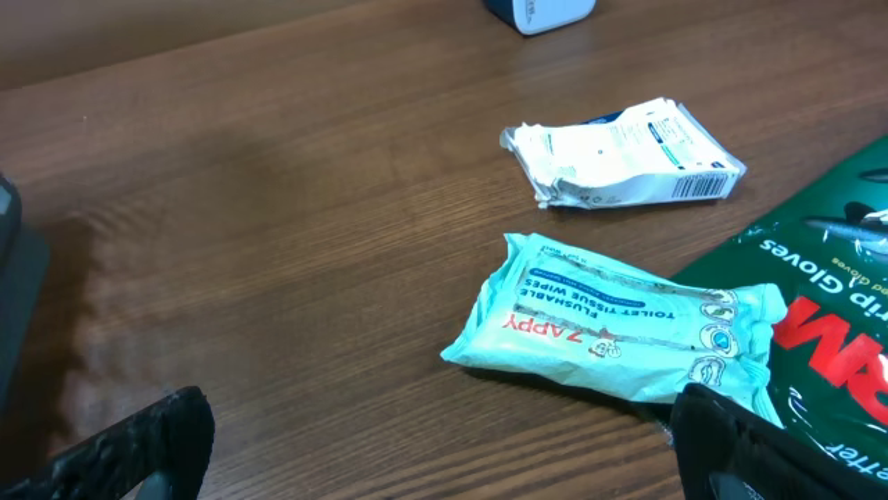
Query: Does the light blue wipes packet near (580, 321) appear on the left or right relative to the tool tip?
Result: My answer: right.
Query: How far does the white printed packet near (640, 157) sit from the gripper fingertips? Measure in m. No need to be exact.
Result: My estimate: 0.22 m.
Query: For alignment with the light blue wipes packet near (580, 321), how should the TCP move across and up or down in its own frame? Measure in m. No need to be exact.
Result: It's 0.06 m to the right and 0.03 m down in the gripper's frame.
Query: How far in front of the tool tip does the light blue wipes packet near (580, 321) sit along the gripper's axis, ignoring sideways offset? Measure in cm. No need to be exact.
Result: Around 8 cm to go.
